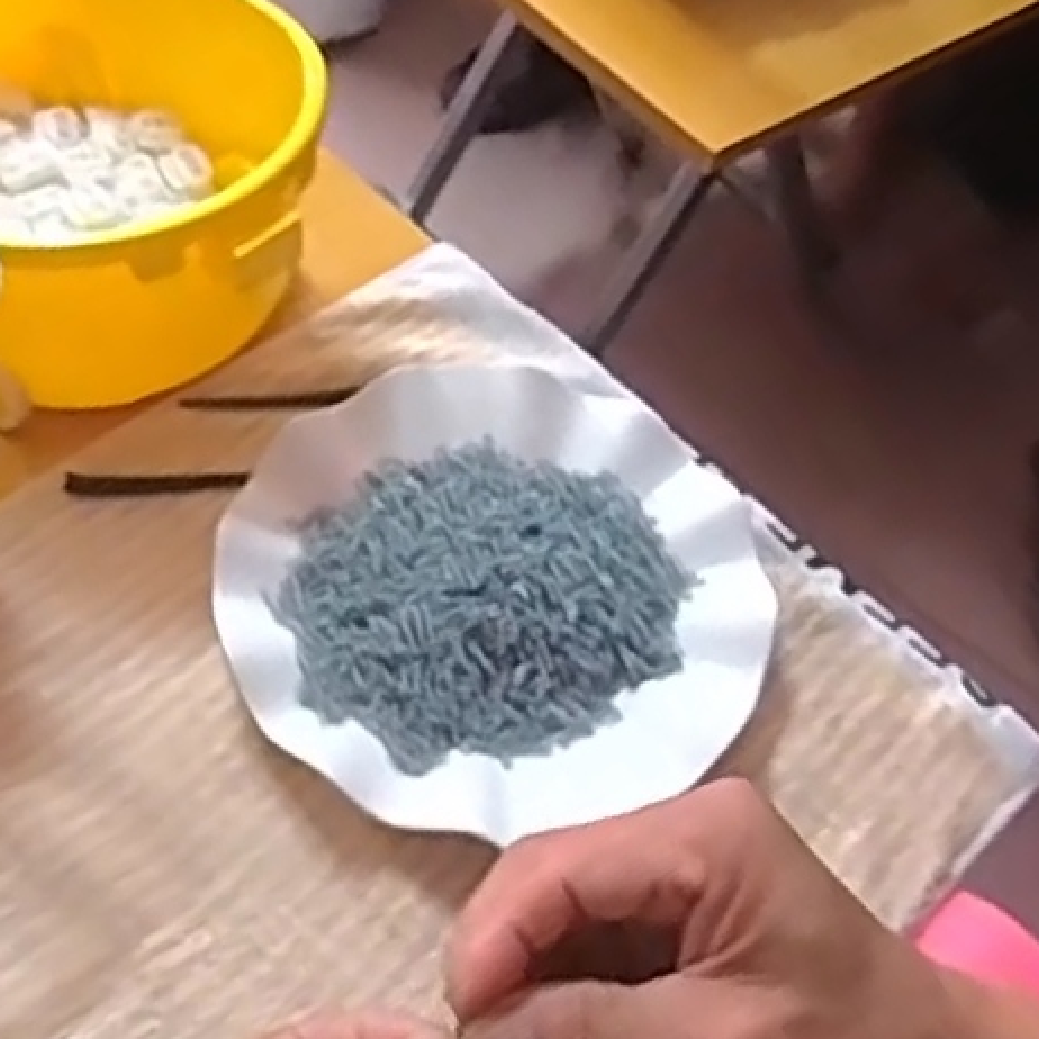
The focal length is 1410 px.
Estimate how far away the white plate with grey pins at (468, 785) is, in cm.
48.0
